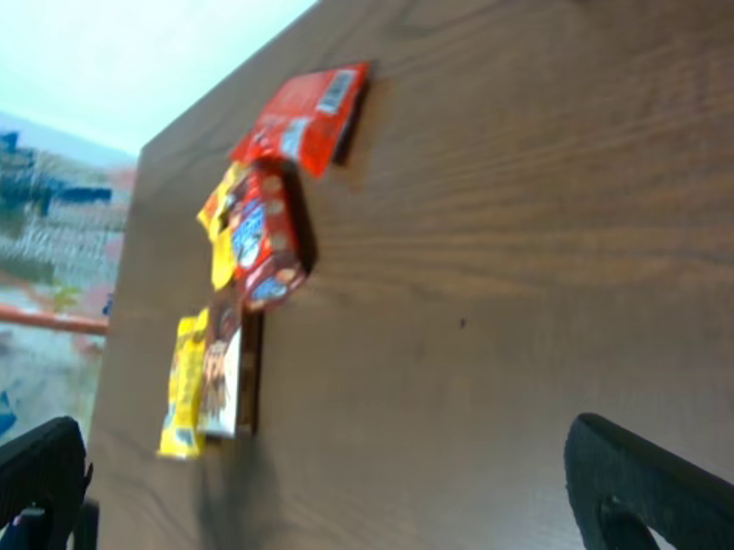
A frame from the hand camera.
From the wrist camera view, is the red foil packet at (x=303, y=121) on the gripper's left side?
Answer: Yes
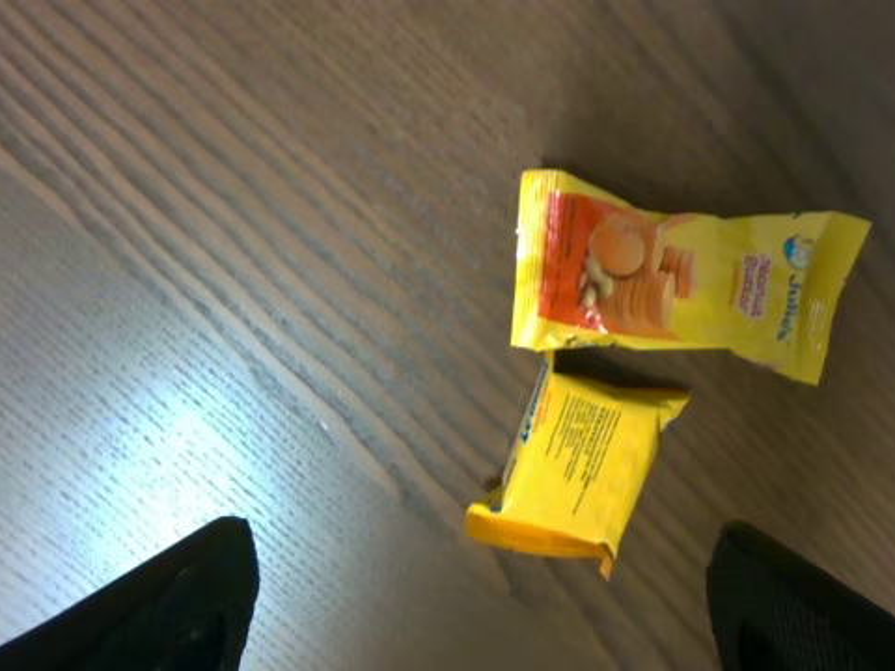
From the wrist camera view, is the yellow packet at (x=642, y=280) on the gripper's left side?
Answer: No
